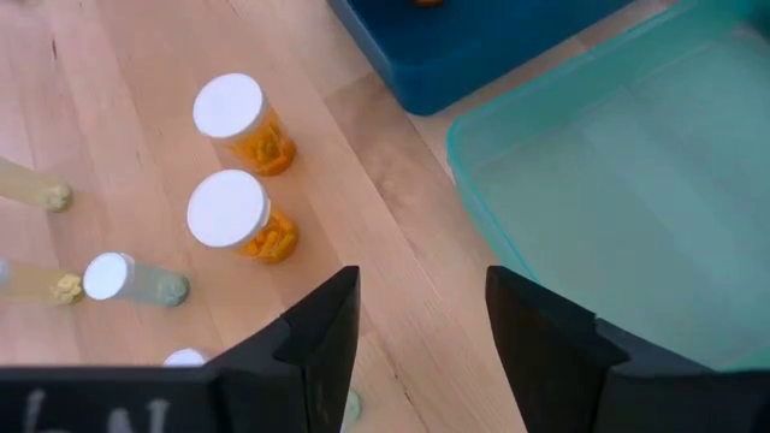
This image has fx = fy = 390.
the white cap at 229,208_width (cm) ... 4.4
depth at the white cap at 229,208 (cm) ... 20.3
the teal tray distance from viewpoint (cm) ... 25.1
